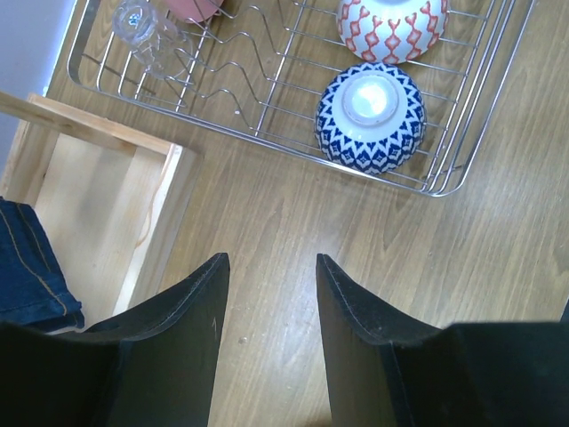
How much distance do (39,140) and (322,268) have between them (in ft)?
1.624

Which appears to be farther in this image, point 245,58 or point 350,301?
point 245,58

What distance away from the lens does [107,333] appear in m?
0.068

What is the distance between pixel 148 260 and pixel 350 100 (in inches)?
11.15

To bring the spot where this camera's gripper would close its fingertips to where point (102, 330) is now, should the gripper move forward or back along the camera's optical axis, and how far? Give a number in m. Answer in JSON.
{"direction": "back", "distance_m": 0.078}

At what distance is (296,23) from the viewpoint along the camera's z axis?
42.0 centimetres

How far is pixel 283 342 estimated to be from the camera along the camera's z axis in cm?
40.8

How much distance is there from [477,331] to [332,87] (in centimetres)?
33.9

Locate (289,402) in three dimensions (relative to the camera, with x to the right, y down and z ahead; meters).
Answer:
(0.003, 0.215, 0.403)

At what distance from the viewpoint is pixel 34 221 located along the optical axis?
32.0 cm

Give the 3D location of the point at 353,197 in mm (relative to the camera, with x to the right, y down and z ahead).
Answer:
(76, -23, 398)

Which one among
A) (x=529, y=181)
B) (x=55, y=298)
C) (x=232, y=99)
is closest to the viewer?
(x=55, y=298)

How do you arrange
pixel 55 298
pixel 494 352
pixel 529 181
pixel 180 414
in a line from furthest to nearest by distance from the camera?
pixel 529 181
pixel 55 298
pixel 180 414
pixel 494 352

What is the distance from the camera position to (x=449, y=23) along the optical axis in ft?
1.256

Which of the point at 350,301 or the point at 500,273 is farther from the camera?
the point at 500,273

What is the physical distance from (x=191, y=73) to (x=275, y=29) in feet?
0.388

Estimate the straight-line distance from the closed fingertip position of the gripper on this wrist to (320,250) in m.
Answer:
0.259

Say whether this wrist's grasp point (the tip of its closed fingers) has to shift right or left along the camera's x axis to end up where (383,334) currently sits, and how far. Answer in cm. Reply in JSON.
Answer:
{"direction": "right", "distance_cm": 2.5}

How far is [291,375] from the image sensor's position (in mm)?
404

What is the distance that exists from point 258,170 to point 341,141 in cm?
12.6

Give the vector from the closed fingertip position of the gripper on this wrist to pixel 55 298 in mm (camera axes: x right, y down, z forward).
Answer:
(-170, 43, 114)

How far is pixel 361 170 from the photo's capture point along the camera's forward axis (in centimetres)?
35.4

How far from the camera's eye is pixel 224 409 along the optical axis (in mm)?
420

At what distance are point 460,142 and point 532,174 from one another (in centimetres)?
8.2

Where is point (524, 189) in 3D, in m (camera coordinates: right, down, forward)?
(0.248, -0.029, 0.359)

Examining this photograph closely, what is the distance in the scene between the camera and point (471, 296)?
0.366 m

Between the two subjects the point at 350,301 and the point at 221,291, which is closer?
the point at 350,301
